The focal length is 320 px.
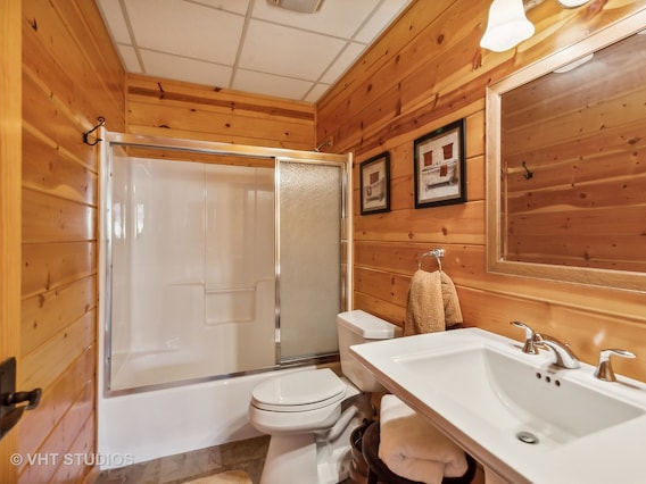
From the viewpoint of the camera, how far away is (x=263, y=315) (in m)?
2.66

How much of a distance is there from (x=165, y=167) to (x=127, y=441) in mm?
1813

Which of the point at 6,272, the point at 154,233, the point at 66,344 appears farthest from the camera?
the point at 154,233

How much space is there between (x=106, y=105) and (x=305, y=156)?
3.85 ft

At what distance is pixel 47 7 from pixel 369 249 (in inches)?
68.7

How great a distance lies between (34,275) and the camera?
1057 millimetres

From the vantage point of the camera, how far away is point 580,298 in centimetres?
88

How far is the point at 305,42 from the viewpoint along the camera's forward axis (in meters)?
1.92

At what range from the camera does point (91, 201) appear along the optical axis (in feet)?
5.40

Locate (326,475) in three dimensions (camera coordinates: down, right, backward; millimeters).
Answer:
(1147, 23, -1579)

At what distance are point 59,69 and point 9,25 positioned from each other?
2.65ft

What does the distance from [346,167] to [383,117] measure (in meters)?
0.47

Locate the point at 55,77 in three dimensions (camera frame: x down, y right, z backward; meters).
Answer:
(-0.60, -0.97, -1.21)

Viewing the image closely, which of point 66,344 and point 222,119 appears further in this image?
point 222,119

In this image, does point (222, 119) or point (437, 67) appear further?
point (222, 119)

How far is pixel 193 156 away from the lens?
2.57 meters

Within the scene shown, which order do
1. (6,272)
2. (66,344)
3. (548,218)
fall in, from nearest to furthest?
(6,272)
(548,218)
(66,344)

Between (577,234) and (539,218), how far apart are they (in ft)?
0.41

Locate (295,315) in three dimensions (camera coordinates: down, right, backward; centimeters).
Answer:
(49, -18, -215)

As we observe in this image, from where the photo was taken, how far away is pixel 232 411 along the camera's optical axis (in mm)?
1974

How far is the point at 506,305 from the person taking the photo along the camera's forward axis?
3.58 ft

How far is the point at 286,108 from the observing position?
277 centimetres
